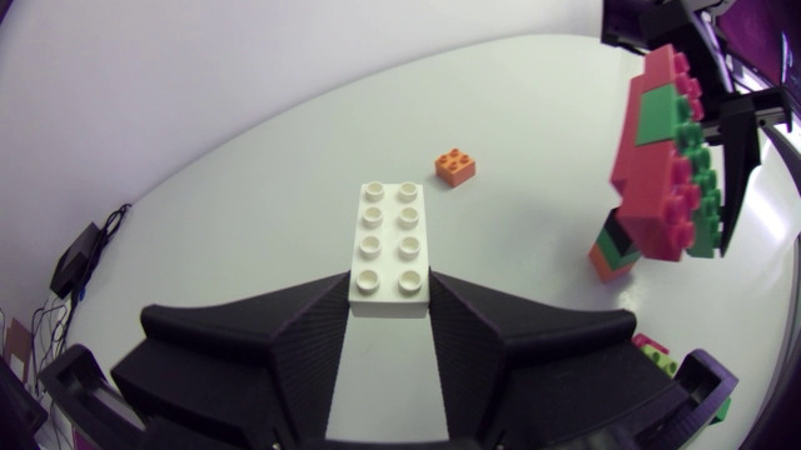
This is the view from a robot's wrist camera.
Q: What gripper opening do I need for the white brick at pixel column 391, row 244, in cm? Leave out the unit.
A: 3.1
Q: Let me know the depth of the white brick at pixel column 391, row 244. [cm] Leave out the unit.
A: 11.9
